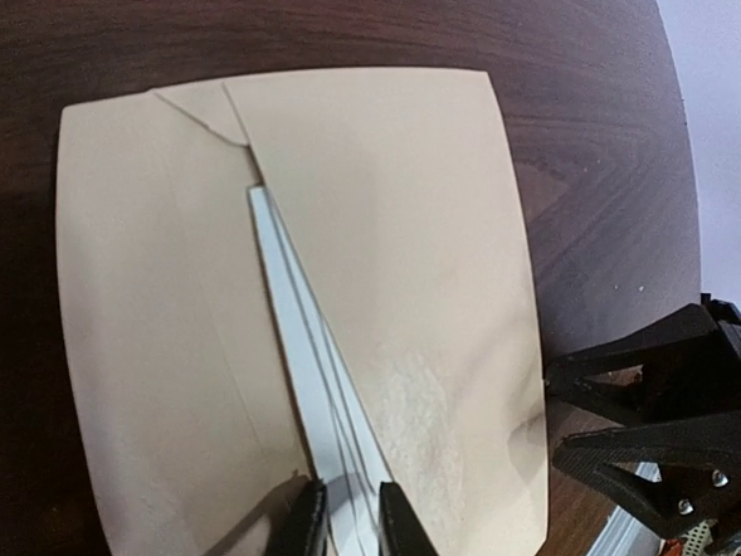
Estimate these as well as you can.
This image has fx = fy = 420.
In a straight line, how far is the envelope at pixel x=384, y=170 from the fingertips, in cm? Round it.
~8 cm
